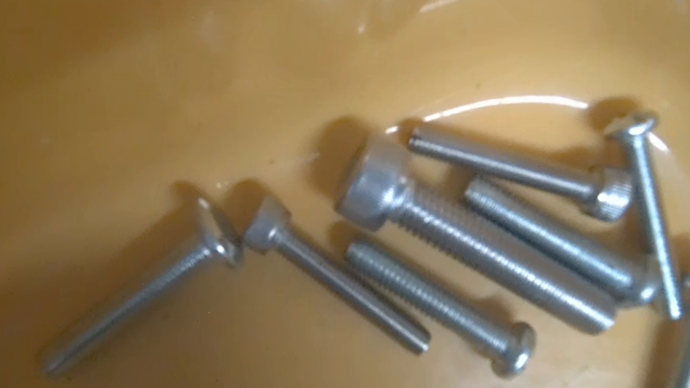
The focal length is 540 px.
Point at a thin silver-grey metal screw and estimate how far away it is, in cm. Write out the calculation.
Pixel: (382, 196)
Opposite edges: (351, 171), (615, 303)
Size in the image = sqrt((615 - 351)**2 + (303 - 171)**2) = 295 px
Actual size ~ 4.9 cm
Distance from the camera = focal length * actual size / size in the image = 540 * 4.9 / 295 = 9.0 cm
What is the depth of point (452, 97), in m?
0.086
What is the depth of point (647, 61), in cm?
8.6
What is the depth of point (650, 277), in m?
0.090
